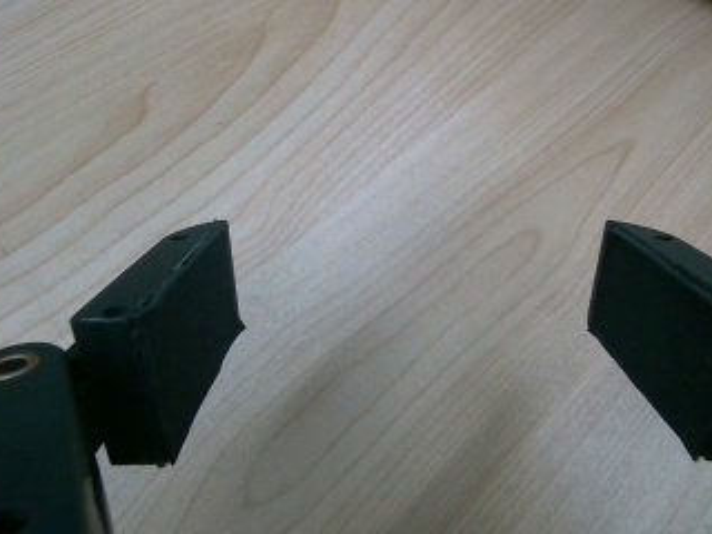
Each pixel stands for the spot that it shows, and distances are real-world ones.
spatial distance the spot at pixel [112, 414] to the spot at pixel [328, 116] - 4.8 inches.
the spot at pixel [604, 130] minus the spot at pixel [555, 428] depth - 1.6 inches.
distance from the spot at pixel [604, 130] to the spot at pixel [581, 308] - 2.7 inches.
the spot at pixel [481, 214] camera range - 5.8 inches.
the spot at pixel [328, 116] distance from lens - 6.6 inches.
